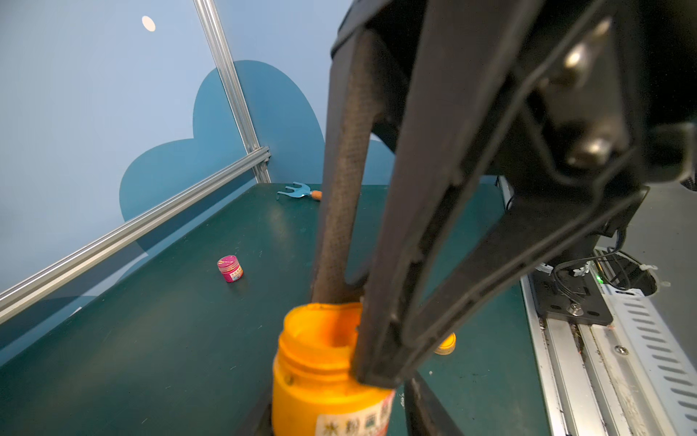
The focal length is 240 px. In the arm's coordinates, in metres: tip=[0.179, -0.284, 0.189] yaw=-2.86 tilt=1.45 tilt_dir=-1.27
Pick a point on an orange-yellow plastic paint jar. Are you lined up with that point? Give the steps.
Orange-yellow plastic paint jar: at (323, 403)
Spot straight below the gripper: (344, 376)
Offset right in the picture ≈ -0.001 m
Offset up in the picture ≈ -0.022 m
Picture right, in the arm's axes = (cos(yaw), sin(yaw)) = (cos(-2.86), sin(-2.86)) = (-0.961, -0.278)
Picture up, in the arm's axes = (-sin(yaw), cos(yaw)) = (0.278, -0.961)
Move = offset right * picture right + offset up * picture up = -0.001 * (-0.961, -0.278) + (-0.022) * (0.278, -0.961) = (-0.005, 0.021) m
New position = tip + move = (0.179, -0.284) + (-0.005, 0.021) = (0.174, -0.263) m
Distance to move = sqrt((-0.005)^2 + 0.021^2) = 0.022 m
Lined up (within 0.02 m)? 0.022 >= 0.02, so no
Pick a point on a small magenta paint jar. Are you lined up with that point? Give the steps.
Small magenta paint jar: at (228, 264)
Spot straight below the gripper: (344, 376)
Offset right in the picture ≈ -0.219 m
Offset up in the picture ≈ 0.272 m
Picture right, in the arm's axes = (cos(yaw), sin(yaw)) = (cos(-2.86), sin(-2.86)) = (-0.961, -0.278)
Picture up, in the arm's axes = (-sin(yaw), cos(yaw)) = (0.278, -0.961)
Move = offset right * picture right + offset up * picture up = -0.219 * (-0.961, -0.278) + 0.272 * (0.278, -0.961) = (0.286, -0.201) m
New position = tip + move = (0.179, -0.284) + (0.286, -0.201) = (0.465, -0.485) m
Distance to move = sqrt(0.286^2 + (-0.201)^2) = 0.350 m
Lined up (within 0.02 m)? 0.350 >= 0.02, so no
